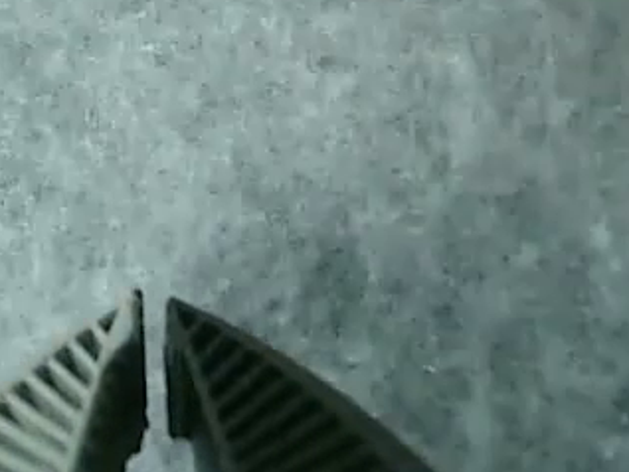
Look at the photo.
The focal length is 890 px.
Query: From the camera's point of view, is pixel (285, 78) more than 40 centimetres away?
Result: no
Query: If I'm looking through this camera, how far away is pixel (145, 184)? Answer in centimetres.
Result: 16 centimetres.
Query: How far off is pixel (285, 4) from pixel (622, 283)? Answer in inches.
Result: The distance is about 3 inches.
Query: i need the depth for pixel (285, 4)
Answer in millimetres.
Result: Around 167 millimetres.
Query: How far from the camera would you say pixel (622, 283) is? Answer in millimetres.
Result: 154 millimetres from the camera.
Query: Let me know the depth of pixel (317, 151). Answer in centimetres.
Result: It's roughly 16 centimetres from the lens.
